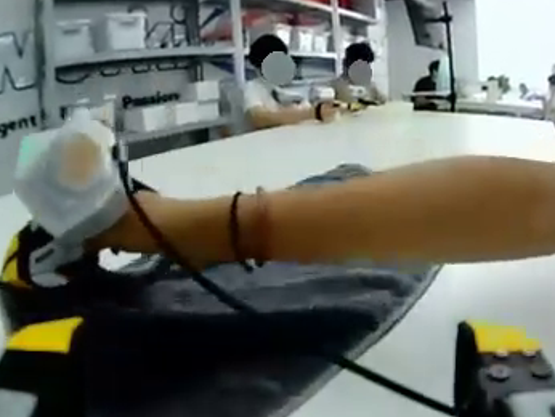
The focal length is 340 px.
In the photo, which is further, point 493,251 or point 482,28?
point 482,28

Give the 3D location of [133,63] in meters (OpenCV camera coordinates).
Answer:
(-1.229, -1.194, 2.469)

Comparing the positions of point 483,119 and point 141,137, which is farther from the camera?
point 141,137

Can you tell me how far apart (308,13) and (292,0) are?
72.1 cm

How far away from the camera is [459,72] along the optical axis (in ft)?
15.59

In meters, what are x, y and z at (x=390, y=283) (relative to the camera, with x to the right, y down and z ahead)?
(0.110, 0.075, 0.312)

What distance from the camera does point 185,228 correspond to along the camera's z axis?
0.771 feet

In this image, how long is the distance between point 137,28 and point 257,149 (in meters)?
1.51

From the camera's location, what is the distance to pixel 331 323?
268 mm

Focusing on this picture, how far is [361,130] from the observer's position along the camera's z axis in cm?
119.3

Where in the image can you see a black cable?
(382,382)

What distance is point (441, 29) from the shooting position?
1.83 metres

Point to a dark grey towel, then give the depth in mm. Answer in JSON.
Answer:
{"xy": [217, 356], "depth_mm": 238}

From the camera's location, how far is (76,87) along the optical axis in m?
2.14

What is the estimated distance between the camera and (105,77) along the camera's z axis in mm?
2313

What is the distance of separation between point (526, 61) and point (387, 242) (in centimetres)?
576.9

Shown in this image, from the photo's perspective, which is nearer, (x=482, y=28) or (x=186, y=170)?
(x=186, y=170)

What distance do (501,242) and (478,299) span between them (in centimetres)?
10.1

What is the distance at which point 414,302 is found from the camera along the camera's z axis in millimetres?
291
